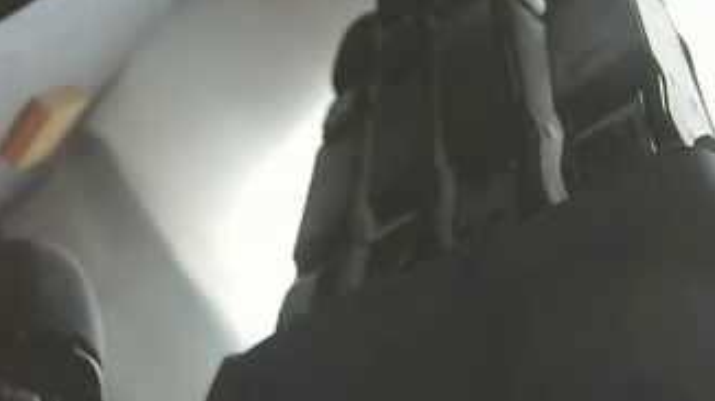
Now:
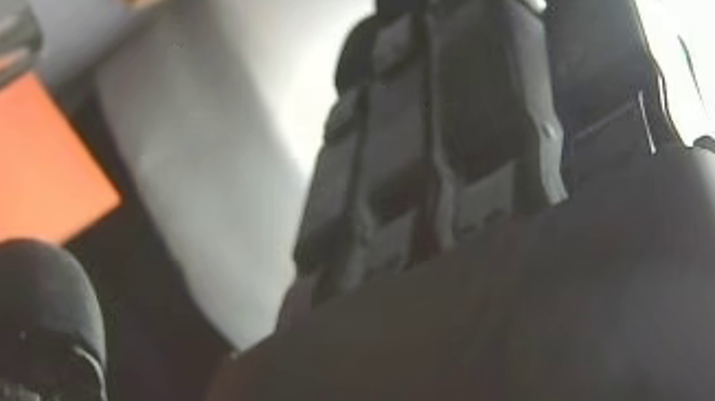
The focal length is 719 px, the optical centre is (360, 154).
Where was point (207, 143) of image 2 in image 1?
[114, 282]
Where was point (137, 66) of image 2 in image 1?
[39, 215]
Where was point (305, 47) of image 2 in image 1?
[194, 186]
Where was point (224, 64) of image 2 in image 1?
[122, 205]
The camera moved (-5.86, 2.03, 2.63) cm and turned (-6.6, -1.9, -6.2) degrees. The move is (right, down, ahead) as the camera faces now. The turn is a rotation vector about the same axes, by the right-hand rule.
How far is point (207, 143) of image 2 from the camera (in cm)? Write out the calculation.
In image 1: (114, 282)
Lens distortion: small
With the camera's turn undone = (114, 282) rotated by (6.6, 1.9, 6.2) degrees = (135, 172)
Parallax in x = 135 - 207 = -72 px
Pixels from centre = 135 - 360 = -225 px
Depth = (focal length × move right - pixels from centre × move ahead) / parallax = (719 × (-5.86) - (-225) × 2.63) / (-72) = (-4213.34 - (-591.75)) / (-72) = -3621.59 / (-72) = 50.3 cm
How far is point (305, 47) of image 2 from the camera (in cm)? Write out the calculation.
In image 1: (194, 186)
Lens distortion: small
With the camera's turn undone = (194, 186) rotated by (6.6, 1.9, 6.2) degrees = (220, 87)
Parallax in x = 220 - 305 = -85 px
Pixels from centre = 220 - 360 = -140 px
Depth = (focal length × move right - pixels from centre × move ahead) / parallax = (719 × (-5.86) - (-140) × 2.63) / (-85) = (-4213.34 - (-368.2)) / (-85) = -3845.14 / (-85) = 45.2 cm
